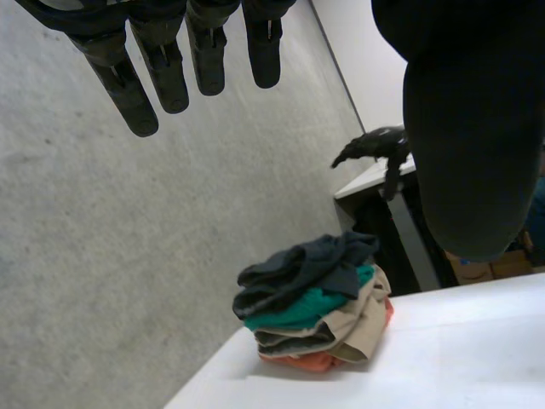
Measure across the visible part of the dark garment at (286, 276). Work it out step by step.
True size ≈ 22.9 cm
Opposite edges: (239, 285), (363, 263)
Size in pixels = sqrt((363 - 239)^2 + (285 - 263)^2) = 126 px
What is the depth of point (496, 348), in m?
0.452
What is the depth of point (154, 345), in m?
0.719
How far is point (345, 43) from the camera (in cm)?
240.6
